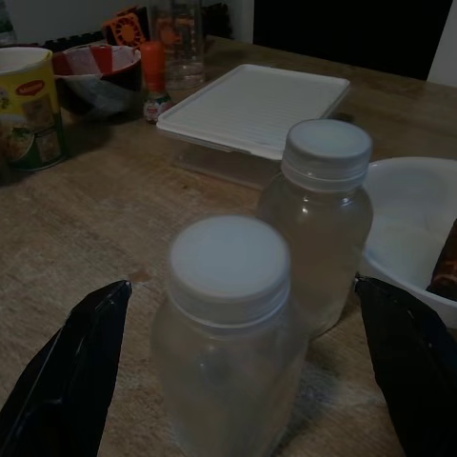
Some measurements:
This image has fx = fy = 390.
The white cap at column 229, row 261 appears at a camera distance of 11.8 centimeters.
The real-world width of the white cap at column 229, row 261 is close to 3.6 centimeters.
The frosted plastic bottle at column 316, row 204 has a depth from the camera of 17.1 centimeters.
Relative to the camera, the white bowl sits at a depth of 30.9 centimeters.
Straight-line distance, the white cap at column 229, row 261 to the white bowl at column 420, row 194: 25.2 centimeters.
